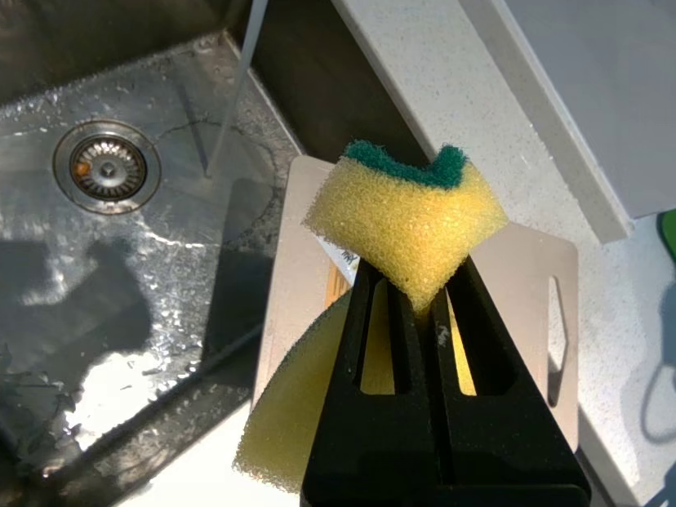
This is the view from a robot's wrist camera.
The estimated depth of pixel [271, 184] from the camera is 72 cm.
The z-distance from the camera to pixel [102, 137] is 64 cm.
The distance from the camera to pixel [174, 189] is 66 cm.
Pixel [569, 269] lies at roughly 63 cm from the camera.
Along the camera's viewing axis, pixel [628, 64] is 55 cm out.
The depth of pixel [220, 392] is 60 cm.
